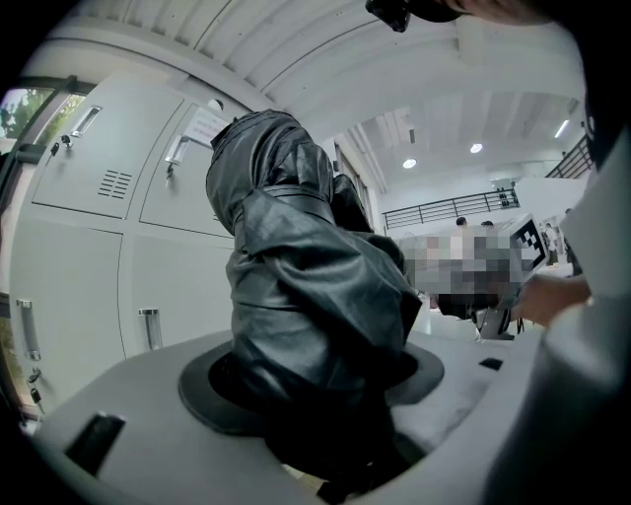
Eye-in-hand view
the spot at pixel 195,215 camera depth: 31 cm
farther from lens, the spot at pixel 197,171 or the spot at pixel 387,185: The spot at pixel 387,185
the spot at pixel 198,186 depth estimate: 32 cm
